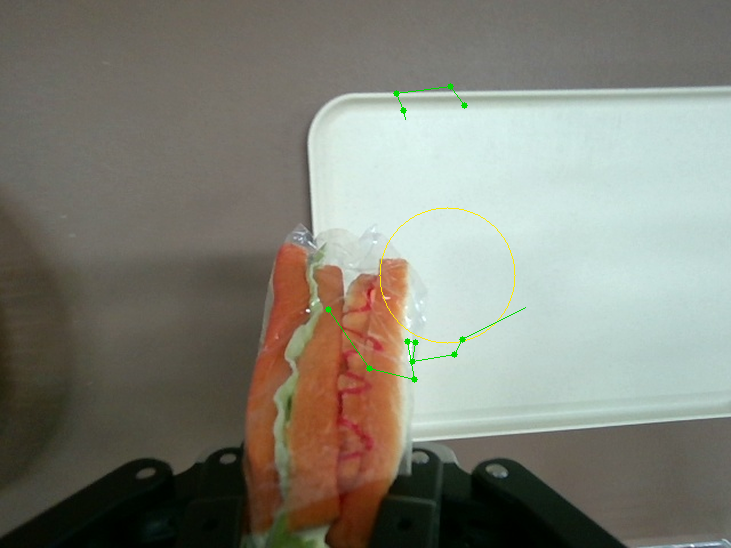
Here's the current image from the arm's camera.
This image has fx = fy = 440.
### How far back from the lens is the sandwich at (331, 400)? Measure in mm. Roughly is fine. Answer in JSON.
{"estimate_mm": 108}

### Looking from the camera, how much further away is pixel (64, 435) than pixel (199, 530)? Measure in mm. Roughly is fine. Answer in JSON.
{"estimate_mm": 264}

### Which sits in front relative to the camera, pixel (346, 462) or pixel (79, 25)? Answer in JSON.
{"estimate": "pixel (346, 462)"}

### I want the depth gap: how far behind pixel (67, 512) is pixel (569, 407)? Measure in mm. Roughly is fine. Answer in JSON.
{"estimate_mm": 280}

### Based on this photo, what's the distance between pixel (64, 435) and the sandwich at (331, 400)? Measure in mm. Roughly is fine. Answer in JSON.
{"estimate_mm": 346}

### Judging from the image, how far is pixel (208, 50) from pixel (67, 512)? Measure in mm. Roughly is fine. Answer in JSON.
{"estimate_mm": 296}

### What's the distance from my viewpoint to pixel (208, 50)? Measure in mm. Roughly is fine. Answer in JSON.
{"estimate_mm": 301}

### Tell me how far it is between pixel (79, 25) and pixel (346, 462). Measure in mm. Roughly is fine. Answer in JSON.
{"estimate_mm": 342}

